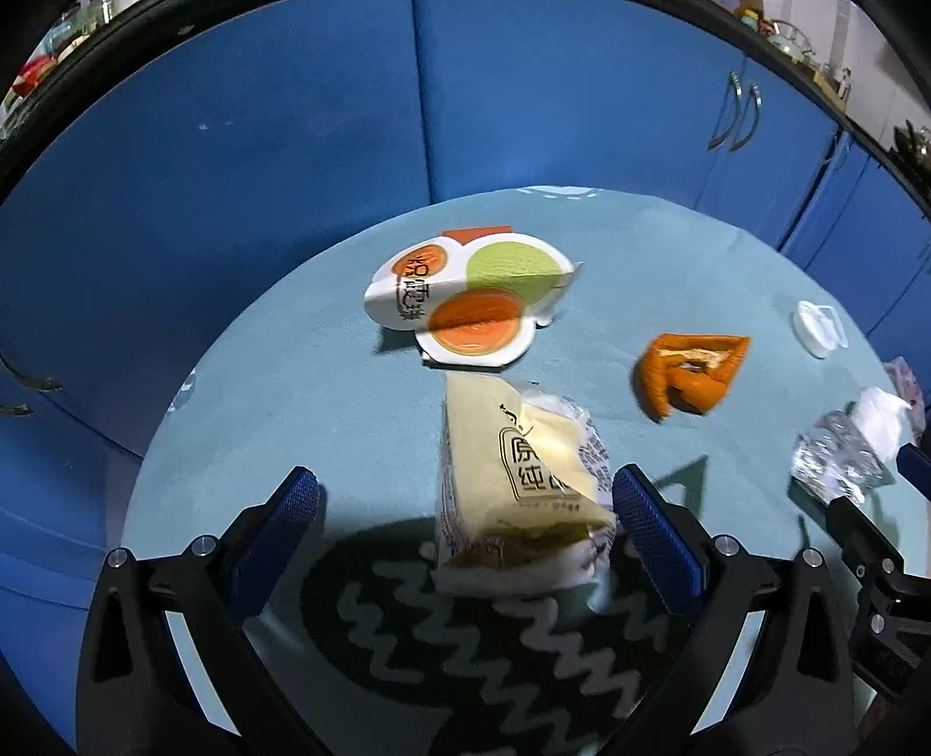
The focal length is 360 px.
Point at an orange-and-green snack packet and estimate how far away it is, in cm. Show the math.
Location: (472, 297)
Opposite edges: (414, 245), (533, 337)
Span in pixels = √((533 - 414)² + (337 - 245)²) = 150 px
Actual span ≈ 6.0 cm
Depth = focal length × actual span / span in pixels = 360 × 6.0 / 150 = 14.4 cm
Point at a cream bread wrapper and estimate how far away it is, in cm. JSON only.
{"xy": [518, 495], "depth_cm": 9.3}
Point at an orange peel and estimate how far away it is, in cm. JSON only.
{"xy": [690, 373], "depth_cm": 12.8}
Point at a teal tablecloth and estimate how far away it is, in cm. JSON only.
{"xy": [280, 361], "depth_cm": 15.2}
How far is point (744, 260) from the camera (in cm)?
18.8
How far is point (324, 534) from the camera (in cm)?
11.2
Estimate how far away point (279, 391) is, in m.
0.14
